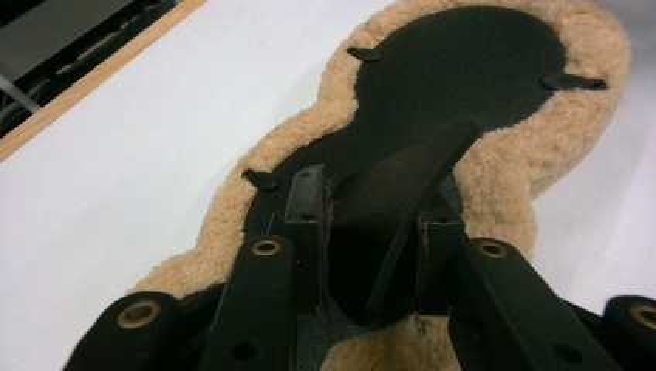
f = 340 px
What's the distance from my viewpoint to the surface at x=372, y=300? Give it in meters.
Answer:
0.078 m
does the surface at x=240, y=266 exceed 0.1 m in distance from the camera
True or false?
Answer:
false
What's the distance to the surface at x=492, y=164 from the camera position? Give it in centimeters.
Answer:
10.4 cm
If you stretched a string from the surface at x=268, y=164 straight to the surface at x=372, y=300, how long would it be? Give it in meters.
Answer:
0.089 m
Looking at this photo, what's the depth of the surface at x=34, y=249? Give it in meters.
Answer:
0.216 m
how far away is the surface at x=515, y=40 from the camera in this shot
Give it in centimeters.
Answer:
14.1 cm
